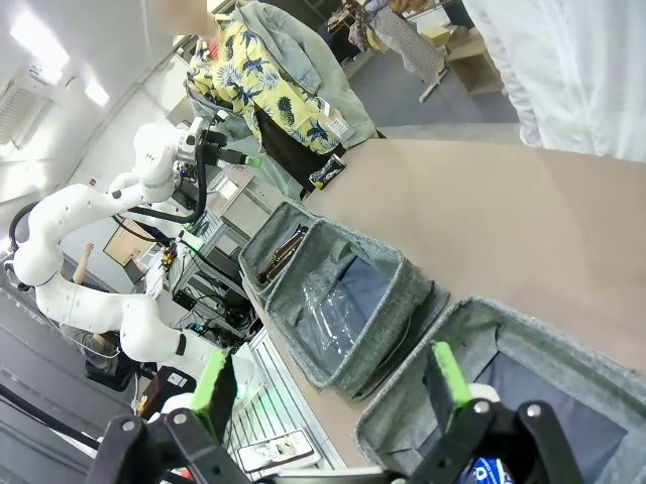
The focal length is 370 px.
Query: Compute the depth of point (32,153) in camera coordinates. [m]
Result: 2.878 metres from the camera.
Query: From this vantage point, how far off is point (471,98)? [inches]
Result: It's about 95.3 inches away.
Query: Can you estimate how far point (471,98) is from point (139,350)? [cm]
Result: roughly 265.5 centimetres
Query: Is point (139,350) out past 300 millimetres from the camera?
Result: Yes.
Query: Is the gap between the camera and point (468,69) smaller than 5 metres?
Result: Yes.
